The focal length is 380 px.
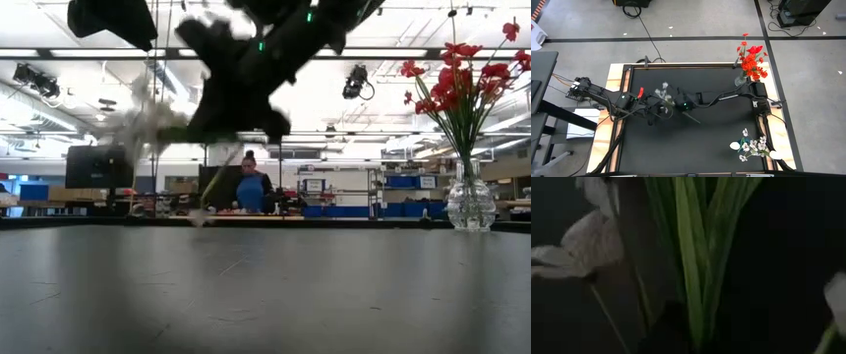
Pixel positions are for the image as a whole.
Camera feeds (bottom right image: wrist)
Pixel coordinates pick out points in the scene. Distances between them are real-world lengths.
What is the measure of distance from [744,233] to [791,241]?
0.026 metres

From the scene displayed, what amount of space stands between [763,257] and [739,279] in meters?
0.018

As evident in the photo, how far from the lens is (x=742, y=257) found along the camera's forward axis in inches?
8.46

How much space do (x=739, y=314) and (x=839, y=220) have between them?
74mm

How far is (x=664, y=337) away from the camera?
0.266 ft

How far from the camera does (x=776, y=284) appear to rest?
0.675 ft

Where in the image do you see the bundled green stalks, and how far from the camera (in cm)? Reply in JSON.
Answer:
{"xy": [690, 318], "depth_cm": 9.4}

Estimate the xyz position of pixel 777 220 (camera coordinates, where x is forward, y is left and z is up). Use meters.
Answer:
(0.217, -0.049, 0.025)

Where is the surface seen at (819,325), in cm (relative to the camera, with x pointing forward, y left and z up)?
(19.4, -6.4, -2.9)

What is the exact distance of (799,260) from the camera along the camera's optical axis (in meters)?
0.207

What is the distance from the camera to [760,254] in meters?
0.213

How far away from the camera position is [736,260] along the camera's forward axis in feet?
0.706

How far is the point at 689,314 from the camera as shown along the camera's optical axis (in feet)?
0.312

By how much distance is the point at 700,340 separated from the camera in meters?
0.090
